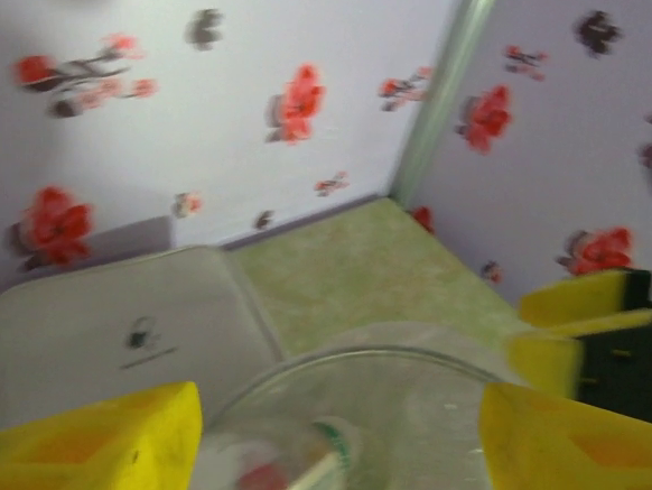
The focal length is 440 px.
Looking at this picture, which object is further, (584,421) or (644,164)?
(644,164)

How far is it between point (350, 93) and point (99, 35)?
35.0cm

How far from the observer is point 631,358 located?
6.49 inches

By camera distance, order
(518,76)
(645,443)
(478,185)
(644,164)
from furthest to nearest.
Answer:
(478,185) > (518,76) > (644,164) > (645,443)

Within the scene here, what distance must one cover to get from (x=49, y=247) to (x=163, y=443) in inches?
20.63

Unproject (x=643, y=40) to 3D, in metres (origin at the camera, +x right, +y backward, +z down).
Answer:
(0.390, -0.524, -0.250)

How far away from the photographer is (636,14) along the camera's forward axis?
1.712 feet

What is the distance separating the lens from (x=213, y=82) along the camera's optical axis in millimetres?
503

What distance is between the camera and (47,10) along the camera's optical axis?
36.7 cm

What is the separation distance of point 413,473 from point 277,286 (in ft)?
1.346

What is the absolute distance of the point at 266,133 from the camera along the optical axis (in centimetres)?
60.3

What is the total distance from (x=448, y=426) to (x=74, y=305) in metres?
0.389

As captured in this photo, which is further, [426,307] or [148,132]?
[426,307]

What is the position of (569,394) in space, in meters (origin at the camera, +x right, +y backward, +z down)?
(0.099, -0.176, 0.061)

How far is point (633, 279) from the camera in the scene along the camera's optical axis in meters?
0.253

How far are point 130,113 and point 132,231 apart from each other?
16.5 centimetres

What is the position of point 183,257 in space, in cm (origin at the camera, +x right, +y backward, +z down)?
(-17.3, -53.7, 1.5)

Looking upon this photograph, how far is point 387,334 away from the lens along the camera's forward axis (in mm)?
281

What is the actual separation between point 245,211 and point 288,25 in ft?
0.906

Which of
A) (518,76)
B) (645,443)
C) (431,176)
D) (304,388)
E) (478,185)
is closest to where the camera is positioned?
(645,443)

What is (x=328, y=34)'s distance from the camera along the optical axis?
55.7 cm

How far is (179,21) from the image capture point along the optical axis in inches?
17.20

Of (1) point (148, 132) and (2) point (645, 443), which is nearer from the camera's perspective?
(2) point (645, 443)
